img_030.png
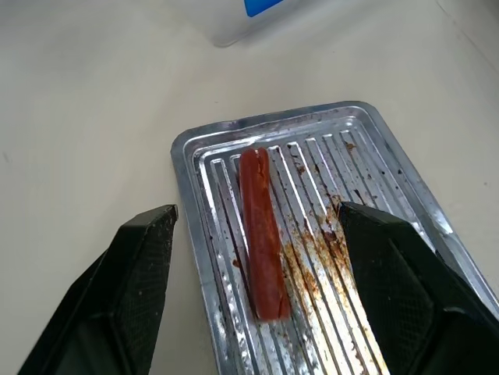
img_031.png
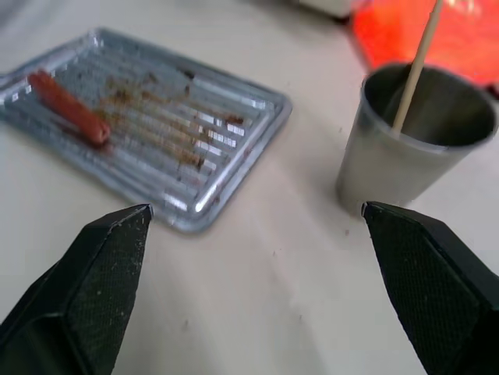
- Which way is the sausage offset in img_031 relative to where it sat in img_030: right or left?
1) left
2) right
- 1) left
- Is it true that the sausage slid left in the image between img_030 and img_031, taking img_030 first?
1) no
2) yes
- 2) yes
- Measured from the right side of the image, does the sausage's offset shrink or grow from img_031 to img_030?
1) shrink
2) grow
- 1) shrink
